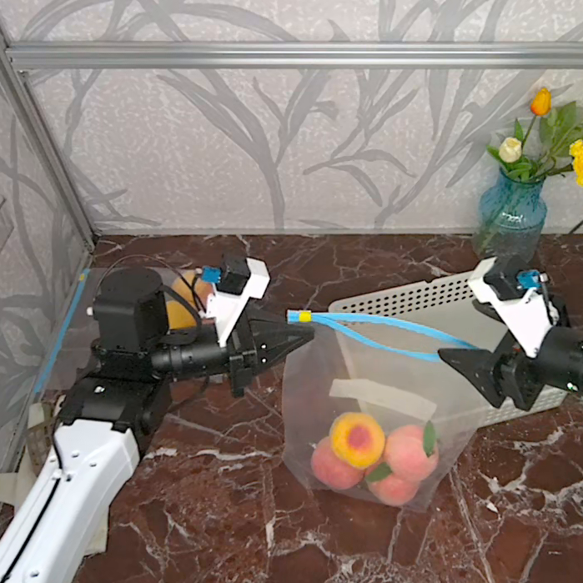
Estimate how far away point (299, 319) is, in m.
0.674
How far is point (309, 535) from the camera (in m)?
0.862
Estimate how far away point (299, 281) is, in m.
1.167
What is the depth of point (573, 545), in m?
0.854
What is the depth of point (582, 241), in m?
1.226
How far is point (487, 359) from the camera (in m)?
0.559
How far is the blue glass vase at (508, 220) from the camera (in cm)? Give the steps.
Actual span ≈ 12.0 cm
Edges: (476, 212), (541, 228)
Apparent span = √((541 − 476)² + (228 − 212)²) = 67 px
Focal length ≈ 610 px
Depth = focal length × actual span ÷ apparent span = 610 × 12.0 ÷ 67 = 109.3 cm
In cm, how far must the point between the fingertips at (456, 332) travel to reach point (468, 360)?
7.3
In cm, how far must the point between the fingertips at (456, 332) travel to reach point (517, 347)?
10.1
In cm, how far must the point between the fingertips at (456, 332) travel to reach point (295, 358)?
19.0
